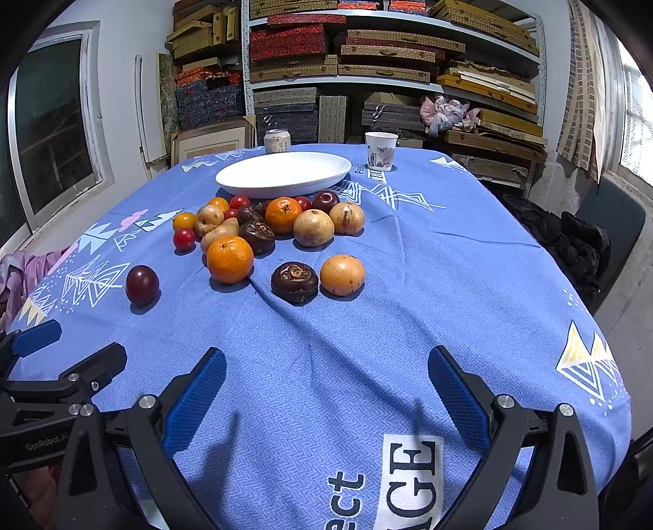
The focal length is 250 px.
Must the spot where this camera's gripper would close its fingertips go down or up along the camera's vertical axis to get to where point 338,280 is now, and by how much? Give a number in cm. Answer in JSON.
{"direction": "up", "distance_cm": 3.5}

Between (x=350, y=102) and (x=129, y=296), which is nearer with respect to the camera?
(x=129, y=296)

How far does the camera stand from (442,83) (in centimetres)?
100.7

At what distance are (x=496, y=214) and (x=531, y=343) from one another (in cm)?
29.0

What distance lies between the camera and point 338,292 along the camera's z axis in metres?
0.216

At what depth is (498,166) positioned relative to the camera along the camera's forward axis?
117.4 centimetres

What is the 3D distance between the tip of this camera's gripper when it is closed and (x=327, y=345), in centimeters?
4.3

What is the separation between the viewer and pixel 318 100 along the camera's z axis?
1.254 metres

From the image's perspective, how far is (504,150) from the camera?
108.9 cm

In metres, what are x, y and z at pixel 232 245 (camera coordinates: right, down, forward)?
(-0.088, -0.031, 0.220)

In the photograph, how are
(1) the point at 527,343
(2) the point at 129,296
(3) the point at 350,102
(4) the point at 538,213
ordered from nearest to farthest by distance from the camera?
(1) the point at 527,343 → (2) the point at 129,296 → (4) the point at 538,213 → (3) the point at 350,102

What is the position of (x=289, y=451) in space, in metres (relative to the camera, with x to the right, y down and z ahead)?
(-0.022, 0.099, 0.117)

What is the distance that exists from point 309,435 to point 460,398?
0.092 m

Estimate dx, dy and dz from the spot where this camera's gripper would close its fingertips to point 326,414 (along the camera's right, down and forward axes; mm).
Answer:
(-2, 46, 8)

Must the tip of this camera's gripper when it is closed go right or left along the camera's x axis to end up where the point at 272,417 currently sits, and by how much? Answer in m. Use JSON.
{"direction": "left", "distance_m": 0.035}

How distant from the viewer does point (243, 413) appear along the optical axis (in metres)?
0.135

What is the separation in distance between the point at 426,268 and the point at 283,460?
0.714 ft

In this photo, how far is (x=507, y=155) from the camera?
1.128 metres

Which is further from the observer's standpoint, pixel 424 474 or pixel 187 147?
pixel 187 147

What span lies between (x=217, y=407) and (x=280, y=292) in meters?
0.106

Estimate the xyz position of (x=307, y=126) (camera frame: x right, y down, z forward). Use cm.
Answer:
(-12.6, -93.0, 134.4)

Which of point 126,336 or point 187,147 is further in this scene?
point 187,147

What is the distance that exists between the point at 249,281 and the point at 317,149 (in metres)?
0.577

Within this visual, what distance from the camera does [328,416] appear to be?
5.35 inches

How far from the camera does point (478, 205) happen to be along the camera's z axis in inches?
15.26

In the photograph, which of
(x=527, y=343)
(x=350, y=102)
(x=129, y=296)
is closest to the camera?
(x=527, y=343)

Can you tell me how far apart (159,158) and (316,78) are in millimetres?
1164
